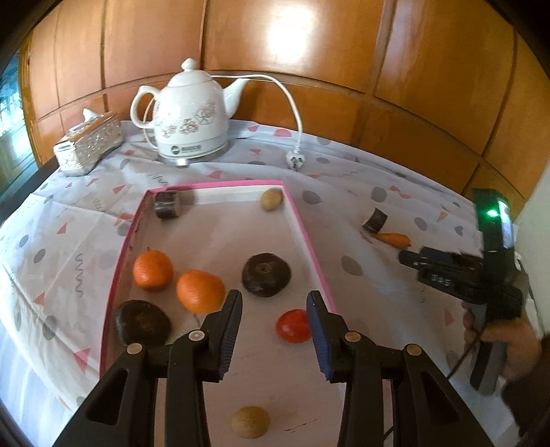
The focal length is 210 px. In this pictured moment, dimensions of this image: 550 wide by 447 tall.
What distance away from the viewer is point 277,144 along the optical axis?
1.387ft

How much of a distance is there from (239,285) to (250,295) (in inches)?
0.59

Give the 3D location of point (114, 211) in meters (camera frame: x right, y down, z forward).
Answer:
(-0.233, -0.040, 0.246)

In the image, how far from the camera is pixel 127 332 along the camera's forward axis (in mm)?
117

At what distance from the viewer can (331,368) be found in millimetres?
63

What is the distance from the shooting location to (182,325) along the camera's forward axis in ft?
0.521

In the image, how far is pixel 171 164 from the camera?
34.2 centimetres

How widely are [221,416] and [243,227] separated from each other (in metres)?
0.198

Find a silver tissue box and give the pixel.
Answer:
(88, 143)

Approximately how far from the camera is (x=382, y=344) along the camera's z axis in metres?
0.168

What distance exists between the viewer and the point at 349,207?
0.299 m

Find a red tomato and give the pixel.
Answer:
(293,326)

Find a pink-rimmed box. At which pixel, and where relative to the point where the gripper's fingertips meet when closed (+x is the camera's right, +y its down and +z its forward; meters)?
(275, 232), offset (0.003, -0.043, 0.116)

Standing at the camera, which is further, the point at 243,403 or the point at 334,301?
the point at 334,301

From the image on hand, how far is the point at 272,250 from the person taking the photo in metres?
0.228

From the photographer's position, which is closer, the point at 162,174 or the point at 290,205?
the point at 290,205

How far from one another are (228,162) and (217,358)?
1.139 ft

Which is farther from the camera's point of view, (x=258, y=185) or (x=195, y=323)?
(x=258, y=185)

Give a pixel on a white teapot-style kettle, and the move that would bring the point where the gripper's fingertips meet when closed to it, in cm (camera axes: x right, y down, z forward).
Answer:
[191,115], offset (-13.4, -23.7, 15.3)

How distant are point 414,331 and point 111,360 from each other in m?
0.293

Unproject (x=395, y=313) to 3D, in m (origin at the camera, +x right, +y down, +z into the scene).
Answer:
(0.133, 0.080, 0.193)
